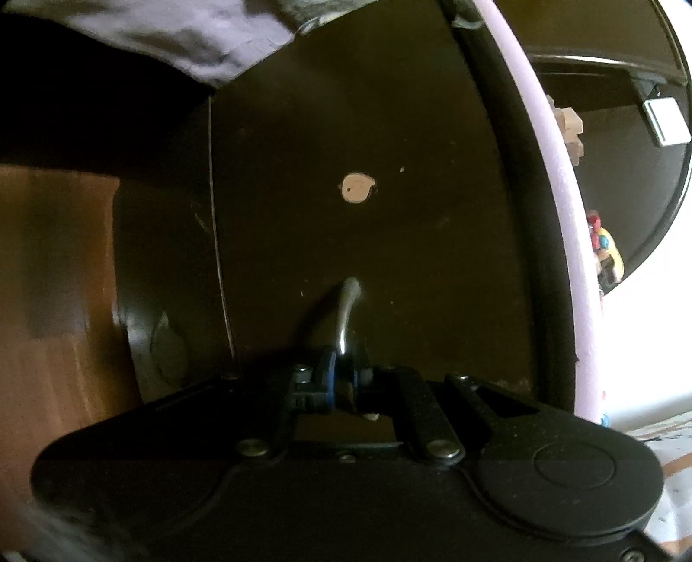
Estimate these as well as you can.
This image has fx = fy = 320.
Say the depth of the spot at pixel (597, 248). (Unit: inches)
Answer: Close to 9.2 inches.
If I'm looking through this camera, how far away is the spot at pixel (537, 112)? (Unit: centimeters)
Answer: Roughly 11.2 centimeters from the viewpoint.
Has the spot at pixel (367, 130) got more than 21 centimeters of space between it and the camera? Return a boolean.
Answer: False
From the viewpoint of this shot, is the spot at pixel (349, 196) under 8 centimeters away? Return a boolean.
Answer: False
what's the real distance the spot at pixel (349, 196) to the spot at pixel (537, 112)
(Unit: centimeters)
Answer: Roughly 9.8 centimeters in a straight line.
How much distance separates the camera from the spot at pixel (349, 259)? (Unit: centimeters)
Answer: 14.8 centimeters from the camera.
